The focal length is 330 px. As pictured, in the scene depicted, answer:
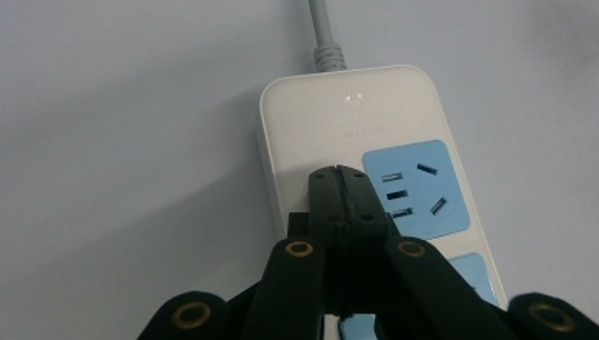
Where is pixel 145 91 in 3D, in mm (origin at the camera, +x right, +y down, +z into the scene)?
(-64, -33, 140)

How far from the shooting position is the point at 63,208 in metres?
0.12

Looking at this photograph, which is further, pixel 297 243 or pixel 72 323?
pixel 72 323

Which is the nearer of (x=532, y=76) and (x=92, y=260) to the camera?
(x=92, y=260)

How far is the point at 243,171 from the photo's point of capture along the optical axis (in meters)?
0.14

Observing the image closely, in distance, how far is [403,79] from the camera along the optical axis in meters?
0.13

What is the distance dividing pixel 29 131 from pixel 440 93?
0.586 feet

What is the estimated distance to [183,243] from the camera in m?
0.13

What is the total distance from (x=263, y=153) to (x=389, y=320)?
69mm

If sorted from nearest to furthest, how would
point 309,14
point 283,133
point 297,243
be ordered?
point 297,243
point 283,133
point 309,14

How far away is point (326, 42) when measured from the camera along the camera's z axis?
13.8cm

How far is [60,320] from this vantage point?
11.5 centimetres

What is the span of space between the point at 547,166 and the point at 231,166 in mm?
156

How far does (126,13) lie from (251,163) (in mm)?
87

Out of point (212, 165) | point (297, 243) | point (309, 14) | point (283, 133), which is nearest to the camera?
point (297, 243)

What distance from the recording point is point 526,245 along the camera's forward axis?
0.15 m

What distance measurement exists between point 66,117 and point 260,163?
0.08m

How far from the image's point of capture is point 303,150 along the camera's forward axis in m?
0.11

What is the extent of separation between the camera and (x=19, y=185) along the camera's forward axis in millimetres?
124

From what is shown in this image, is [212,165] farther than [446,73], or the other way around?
[446,73]

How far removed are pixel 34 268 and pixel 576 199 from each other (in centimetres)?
23.7

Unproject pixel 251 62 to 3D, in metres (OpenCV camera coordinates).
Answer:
(-0.022, -0.048, 0.151)

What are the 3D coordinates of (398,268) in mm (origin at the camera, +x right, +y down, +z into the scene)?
(20, 20, 65)
